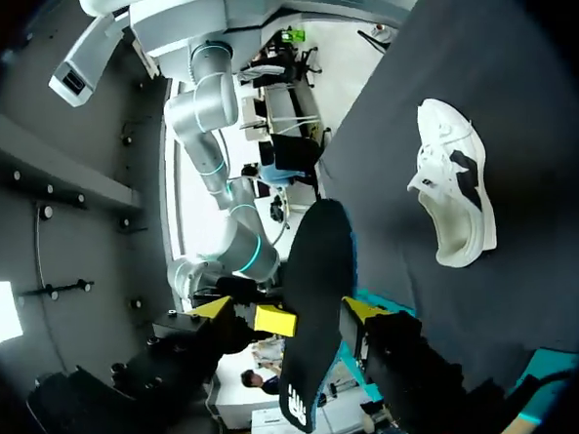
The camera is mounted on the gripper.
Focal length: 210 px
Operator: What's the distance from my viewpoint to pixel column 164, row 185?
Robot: roughly 283.1cm
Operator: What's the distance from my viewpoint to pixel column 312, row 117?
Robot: roughly 303.6cm
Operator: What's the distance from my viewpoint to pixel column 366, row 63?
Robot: roughly 136.3cm
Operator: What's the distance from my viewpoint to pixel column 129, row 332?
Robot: roughly 188.5cm
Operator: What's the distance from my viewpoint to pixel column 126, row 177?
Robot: roughly 262.6cm
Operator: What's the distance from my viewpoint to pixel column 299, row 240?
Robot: roughly 20.2cm
